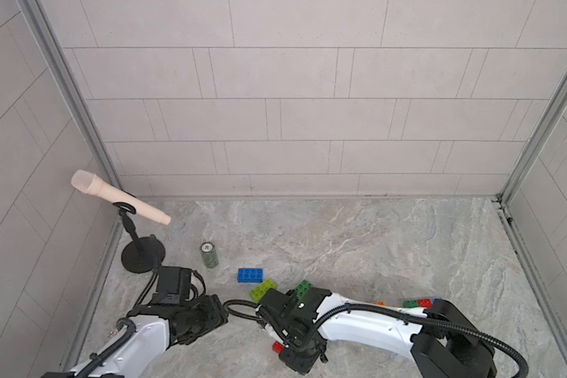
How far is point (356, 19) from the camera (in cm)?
85.7
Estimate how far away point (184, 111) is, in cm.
102.2
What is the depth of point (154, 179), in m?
1.196
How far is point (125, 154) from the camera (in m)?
1.128
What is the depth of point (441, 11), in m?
0.844
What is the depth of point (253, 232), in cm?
112.6
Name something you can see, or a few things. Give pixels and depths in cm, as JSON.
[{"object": "black microphone stand", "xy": [143, 255], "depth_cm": 105.9}, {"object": "green battery cell", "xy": [208, 250], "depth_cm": 101.2}, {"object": "beige microphone", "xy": [85, 179], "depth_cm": 84.4}]
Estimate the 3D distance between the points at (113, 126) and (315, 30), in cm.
57.2
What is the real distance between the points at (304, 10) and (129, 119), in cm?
51.3
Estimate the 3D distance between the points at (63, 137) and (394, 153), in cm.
83.7
